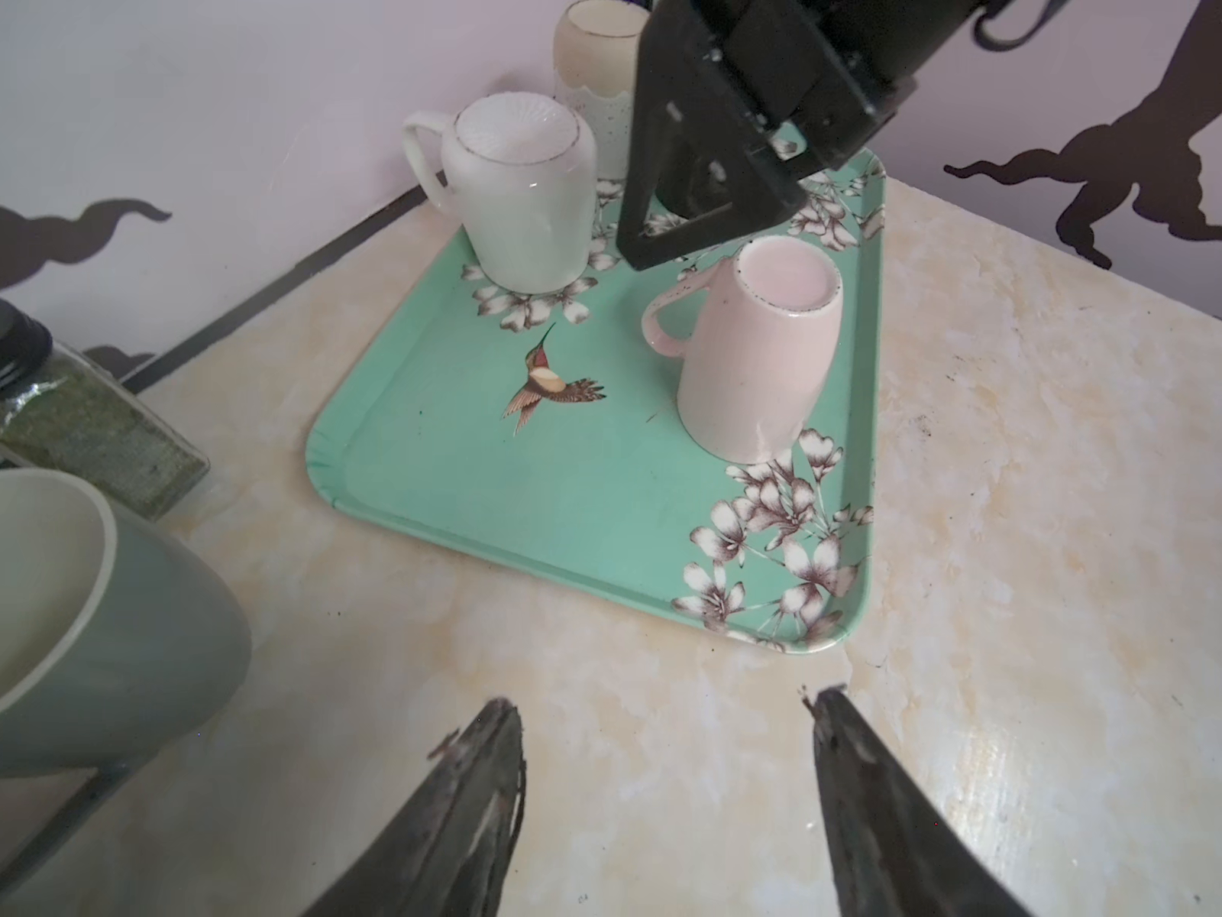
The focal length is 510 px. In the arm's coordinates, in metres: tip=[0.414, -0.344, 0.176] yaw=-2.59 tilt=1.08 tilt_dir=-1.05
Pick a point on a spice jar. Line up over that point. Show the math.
Spice jar: at (53, 409)
Where the gripper would land: (634, 787)
Offset right in the image ≈ -0.238 m
Offset up in the image ≈ 0.117 m
Image right, in the arm's axes = (cos(yaw), sin(yaw)) = (cos(-2.59), sin(-2.59)) = (-0.852, -0.524)
Image up, in the arm's axes = (-sin(yaw), cos(yaw)) = (0.524, -0.852)
Move = offset right * image right + offset up * image up = -0.238 * (-0.852, -0.524) + 0.117 * (0.524, -0.852) = (0.264, 0.025) m
New position = tip + move = (0.414, -0.344) + (0.264, 0.025) = (0.678, -0.319) m
Length of the move = sqrt(0.264^2 + 0.025^2) = 0.265 m
Lined up to begin with (within 0.02 m)? 0.265 >= 0.02, so no
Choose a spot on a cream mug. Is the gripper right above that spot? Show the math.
Cream mug: at (84, 635)
Where the gripper would land: (634, 787)
Offset right in the image ≈ -0.158 m
Offset up in the image ≈ 0.029 m
Image right, in the arm's axes = (cos(yaw), sin(yaw)) = (cos(-2.59), sin(-2.59)) = (-0.852, -0.524)
Image up, in the arm's axes = (-sin(yaw), cos(yaw)) = (0.524, -0.852)
Move = offset right * image right + offset up * image up = -0.158 * (-0.852, -0.524) + 0.029 * (0.524, -0.852) = (0.150, 0.058) m
New position = tip + move = (0.414, -0.344) + (0.150, 0.058) = (0.564, -0.286) m
Length of the move = sqrt(0.150^2 + 0.058^2) = 0.161 m
Lined up (within 0.02 m)? 0.161 >= 0.02, so no
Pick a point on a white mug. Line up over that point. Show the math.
White mug: at (517, 141)
Where the gripper would land: (634, 787)
Offset right in the image ≈ -0.078 m
Offset up in the image ≈ 0.296 m
Image right, in the arm's axes = (cos(yaw), sin(yaw)) = (cos(-2.59), sin(-2.59)) = (-0.852, -0.524)
Image up, in the arm's axes = (-sin(yaw), cos(yaw)) = (0.524, -0.852)
Move = offset right * image right + offset up * image up = -0.078 * (-0.852, -0.524) + 0.296 * (0.524, -0.852) = (0.222, -0.211) m
New position = tip + move = (0.414, -0.344) + (0.222, -0.211) = (0.636, -0.555) m
Length of the move = sqrt(0.222^2 + (-0.211)^2) = 0.306 m
Lined up to begin with (within 0.02 m)? 0.306 >= 0.02, so no
